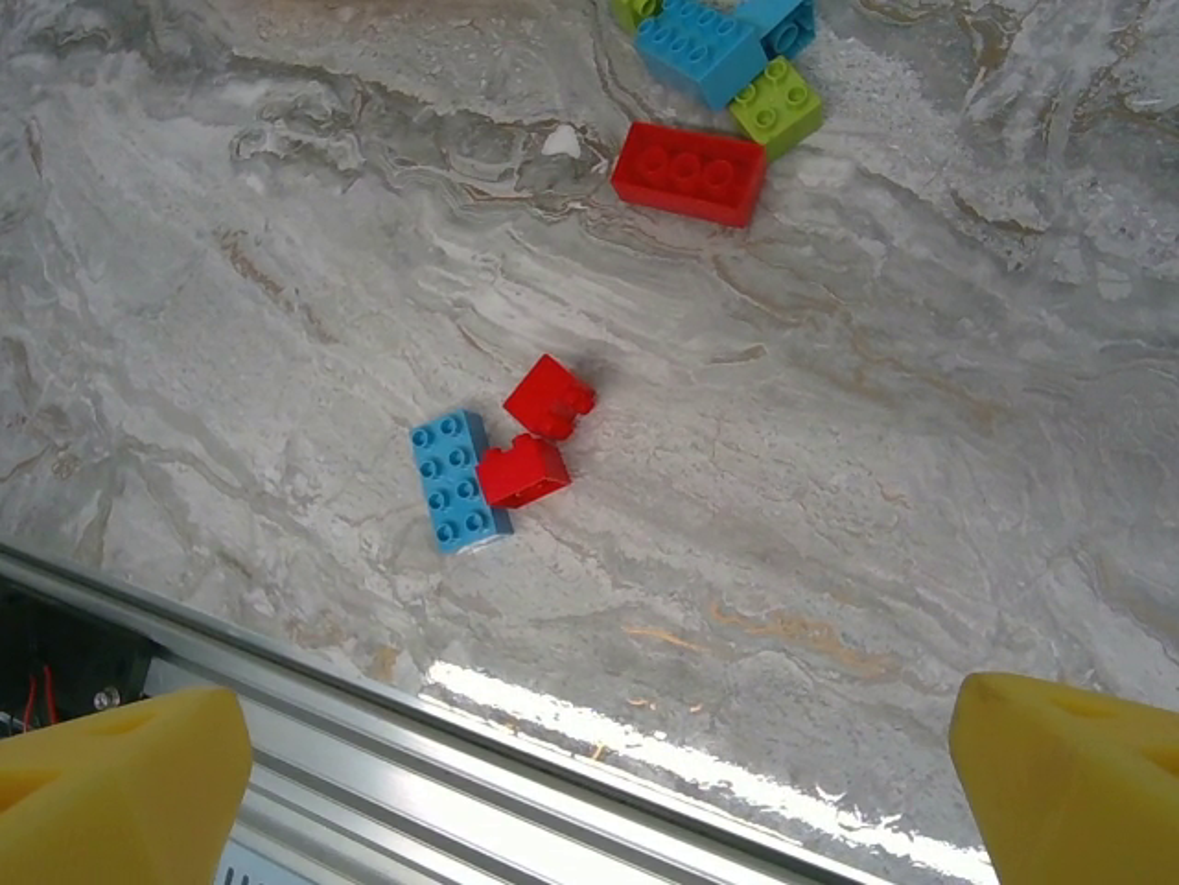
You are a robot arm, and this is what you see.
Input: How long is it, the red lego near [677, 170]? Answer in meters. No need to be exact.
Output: 0.07 m
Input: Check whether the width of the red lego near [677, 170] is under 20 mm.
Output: no
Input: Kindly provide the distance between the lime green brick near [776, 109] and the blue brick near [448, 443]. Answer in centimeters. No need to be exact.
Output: 21 cm
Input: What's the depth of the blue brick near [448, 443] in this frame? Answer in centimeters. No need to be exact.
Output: 35 cm
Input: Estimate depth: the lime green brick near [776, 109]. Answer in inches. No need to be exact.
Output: 12 in
